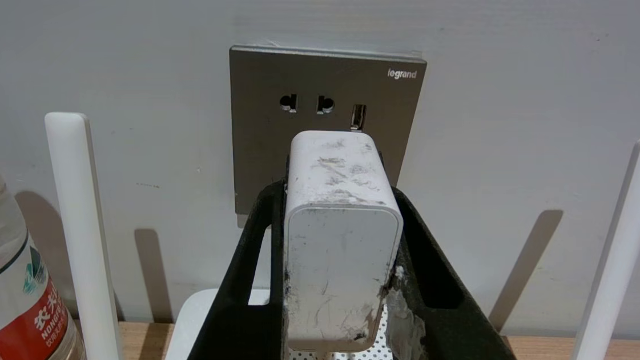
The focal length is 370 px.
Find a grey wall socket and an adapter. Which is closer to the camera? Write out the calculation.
Grey wall socket: at (327, 91), depth ~ 16.9 cm
Adapter: at (339, 251), depth ~ 10.0 cm
Compare the depths: 10.0 < 16.9
Closer: adapter
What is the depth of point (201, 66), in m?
0.172
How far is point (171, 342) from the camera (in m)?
0.235
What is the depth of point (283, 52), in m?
0.161
